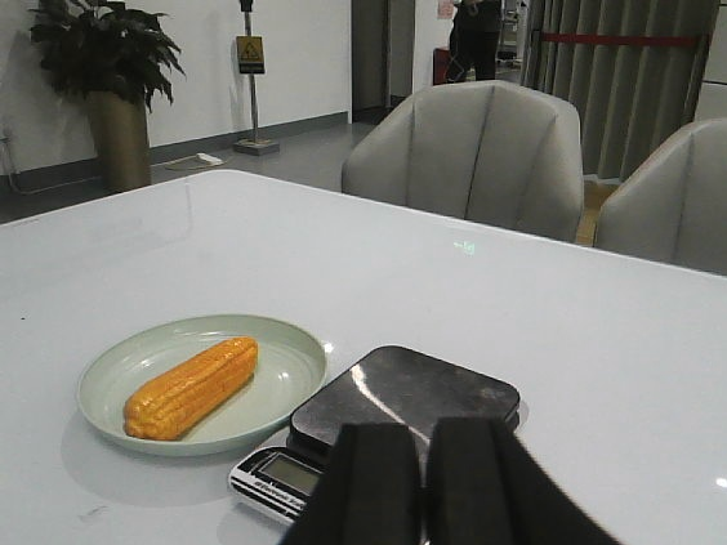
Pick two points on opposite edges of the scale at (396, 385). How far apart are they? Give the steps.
True size ≈ 20.8 cm
Edge pixels: (230, 484), (479, 373)
Apparent size = √((479 - 230)² + (484 - 373)²) = 273 px
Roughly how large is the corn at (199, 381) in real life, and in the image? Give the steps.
True size ≈ 12.8 cm
Edge pixels: (129, 435), (255, 340)
Apparent size = √((255 - 129)² + (435 - 340)²) = 158 px
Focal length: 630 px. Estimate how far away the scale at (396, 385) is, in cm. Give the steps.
Distance from the camera = focal length · true size / apparent size = 630 · 20.8 / 273 = 48.0 cm
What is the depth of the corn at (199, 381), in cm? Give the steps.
Distance from the camera = focal length · true size / apparent size = 630 · 12.8 / 158 = 51.0 cm
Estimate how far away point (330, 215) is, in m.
0.993
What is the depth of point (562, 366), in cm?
60.8
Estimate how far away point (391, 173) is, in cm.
127.7
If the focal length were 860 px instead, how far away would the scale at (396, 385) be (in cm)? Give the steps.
Distance from the camera = focal length · true size / apparent size = 860 · 20.8 / 273 = 65.5 cm
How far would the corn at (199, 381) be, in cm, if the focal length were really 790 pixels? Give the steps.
Distance from the camera = focal length · true size / apparent size = 790 · 12.8 / 158 = 64.0 cm
